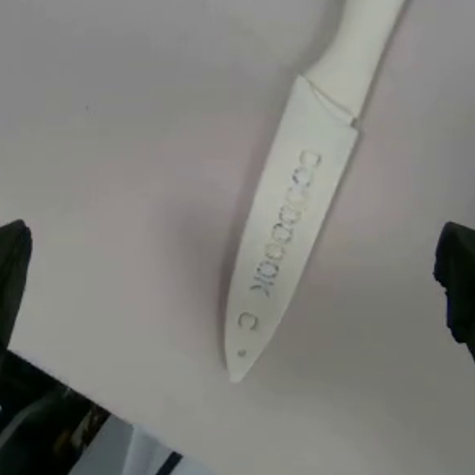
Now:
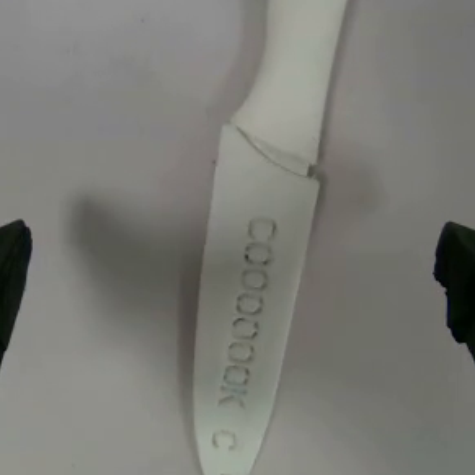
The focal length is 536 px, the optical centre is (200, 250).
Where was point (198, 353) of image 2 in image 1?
[241, 248]
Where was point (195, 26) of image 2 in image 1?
[291, 5]
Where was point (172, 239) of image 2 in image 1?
[240, 157]
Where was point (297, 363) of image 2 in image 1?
[314, 273]
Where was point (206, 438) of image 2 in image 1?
[233, 320]
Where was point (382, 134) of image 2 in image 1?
[410, 107]
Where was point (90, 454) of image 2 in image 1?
[137, 320]
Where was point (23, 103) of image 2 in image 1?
[156, 35]
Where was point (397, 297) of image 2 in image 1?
[399, 235]
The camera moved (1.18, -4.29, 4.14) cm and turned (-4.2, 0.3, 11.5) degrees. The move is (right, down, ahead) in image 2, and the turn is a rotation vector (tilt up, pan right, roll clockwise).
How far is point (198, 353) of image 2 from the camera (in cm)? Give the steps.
In image 1: (241, 248)
Lens distortion: small
With the camera's turn undone = (241, 248) rotated by (4.2, -0.3, -11.5) degrees = (233, 201)
Disparity in y = 201 - 353 = -152 px
Pixels from centre = 201 - 250 = -49 px
Depth = (focal length * move down - pixels from centre * move ahead) / disparity = (536 * (-4.29) - (-49) * 4.14) / (-152) = (-2299.44 - (-202.86)) / (-152) = -2096.58 / (-152) = 13.8 cm
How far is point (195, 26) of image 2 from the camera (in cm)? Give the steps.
In image 1: (291, 5)
Lens distortion: small
With the camera's turn undone = (291, 5) rotated by (4.2, -0.3, -11.5) degrees = (235, -58)
Disparity in y = -58 - 26 = -84 px
Pixels from centre = -58 - 250 = -308 px
Depth = (focal length * move down - pixels from centre * move ahead) / disparity = (536 * (-4.29) - (-308) * 4.14) / (-84) = (-2299.44 - (-1275.12)) / (-84) = -1024.32 / (-84) = 12.2 cm
